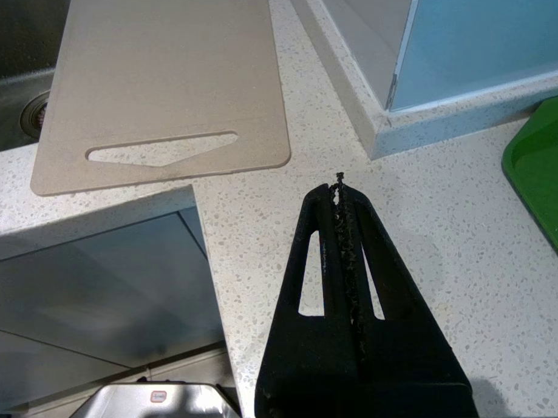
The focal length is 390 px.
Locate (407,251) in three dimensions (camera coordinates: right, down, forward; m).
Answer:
(0.103, 0.034, 0.306)

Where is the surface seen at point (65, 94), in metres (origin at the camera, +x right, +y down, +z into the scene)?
(-0.220, -0.119, 0.413)

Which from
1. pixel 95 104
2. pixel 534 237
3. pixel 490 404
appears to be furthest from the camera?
pixel 95 104

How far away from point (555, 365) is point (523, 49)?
247 millimetres

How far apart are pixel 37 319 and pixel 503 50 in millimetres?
614

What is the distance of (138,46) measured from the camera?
436 mm

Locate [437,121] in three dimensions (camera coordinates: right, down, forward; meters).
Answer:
(0.139, -0.077, 0.337)

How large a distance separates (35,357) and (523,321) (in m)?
0.71

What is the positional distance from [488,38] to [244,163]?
221 mm

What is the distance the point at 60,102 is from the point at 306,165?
264 millimetres

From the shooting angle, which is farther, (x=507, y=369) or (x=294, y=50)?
(x=294, y=50)

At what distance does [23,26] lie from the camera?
27.06 inches

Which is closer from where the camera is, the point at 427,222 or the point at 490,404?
the point at 490,404

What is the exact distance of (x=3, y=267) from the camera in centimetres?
39.9

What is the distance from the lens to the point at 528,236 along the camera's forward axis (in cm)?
30.8

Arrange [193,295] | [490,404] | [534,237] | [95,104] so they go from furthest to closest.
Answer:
[193,295] → [95,104] → [534,237] → [490,404]

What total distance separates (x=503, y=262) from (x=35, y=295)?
49.8cm

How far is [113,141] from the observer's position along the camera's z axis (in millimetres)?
380

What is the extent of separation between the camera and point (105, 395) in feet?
2.80

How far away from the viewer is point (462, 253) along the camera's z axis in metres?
0.30

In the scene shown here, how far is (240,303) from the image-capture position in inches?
11.60

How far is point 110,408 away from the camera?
2.741 ft
